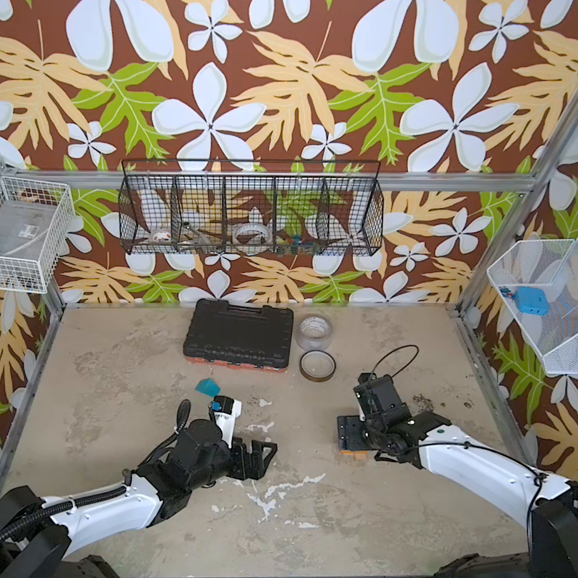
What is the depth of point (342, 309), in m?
1.242
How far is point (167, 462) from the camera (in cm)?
68.1
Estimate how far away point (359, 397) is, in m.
0.730
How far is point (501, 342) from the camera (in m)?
1.110
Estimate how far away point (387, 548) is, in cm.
82.4
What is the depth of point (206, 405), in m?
0.756
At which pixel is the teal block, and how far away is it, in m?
(206, 386), 1.031 m
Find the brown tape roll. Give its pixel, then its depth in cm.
(316, 365), 109.3 cm
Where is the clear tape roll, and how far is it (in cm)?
(314, 332), 116.4 cm
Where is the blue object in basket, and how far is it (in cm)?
(530, 300), 87.3 cm
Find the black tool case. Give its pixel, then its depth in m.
(255, 338), 1.087 m
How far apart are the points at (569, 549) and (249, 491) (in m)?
0.568
